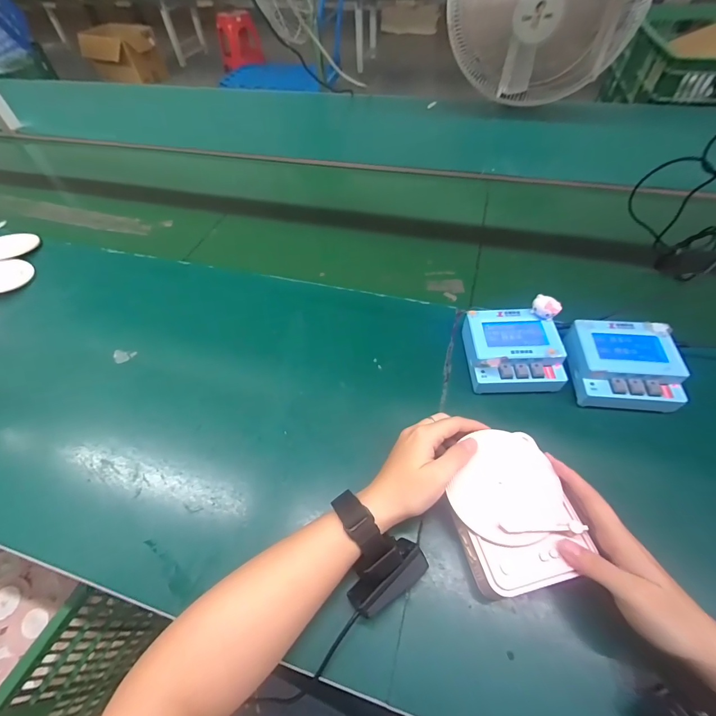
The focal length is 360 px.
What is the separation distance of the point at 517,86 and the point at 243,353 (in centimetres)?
101.6

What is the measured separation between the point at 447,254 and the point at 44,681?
3.329ft

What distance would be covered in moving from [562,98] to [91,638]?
62.10 inches

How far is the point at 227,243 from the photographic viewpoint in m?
0.686

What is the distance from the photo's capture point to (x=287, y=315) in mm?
536

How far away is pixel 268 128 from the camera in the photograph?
1.427m

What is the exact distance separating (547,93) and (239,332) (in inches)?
38.24

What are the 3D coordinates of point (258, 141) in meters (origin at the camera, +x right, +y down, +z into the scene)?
(-0.404, -0.875, 1.464)

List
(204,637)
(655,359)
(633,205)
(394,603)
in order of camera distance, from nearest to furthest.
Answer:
(204,637)
(394,603)
(655,359)
(633,205)

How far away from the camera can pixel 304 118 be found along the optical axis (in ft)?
4.391

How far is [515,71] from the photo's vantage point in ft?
3.083

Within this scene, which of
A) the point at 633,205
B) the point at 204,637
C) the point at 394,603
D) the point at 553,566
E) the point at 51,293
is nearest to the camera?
the point at 204,637

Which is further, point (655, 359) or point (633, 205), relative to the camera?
point (633, 205)

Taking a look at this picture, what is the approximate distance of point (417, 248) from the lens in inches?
24.40

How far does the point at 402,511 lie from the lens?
31.5 centimetres

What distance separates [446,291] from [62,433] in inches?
22.92

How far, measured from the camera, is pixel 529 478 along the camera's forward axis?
0.336 meters

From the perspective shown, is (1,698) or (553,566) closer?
(553,566)

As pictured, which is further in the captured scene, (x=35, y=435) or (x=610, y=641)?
(x=35, y=435)

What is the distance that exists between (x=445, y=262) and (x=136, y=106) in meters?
1.425

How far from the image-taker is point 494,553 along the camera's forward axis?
0.302m

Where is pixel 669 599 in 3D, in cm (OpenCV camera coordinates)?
(21.8, 16.9, 25.3)

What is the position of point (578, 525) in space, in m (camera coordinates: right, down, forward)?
(0.181, 0.138, 0.298)
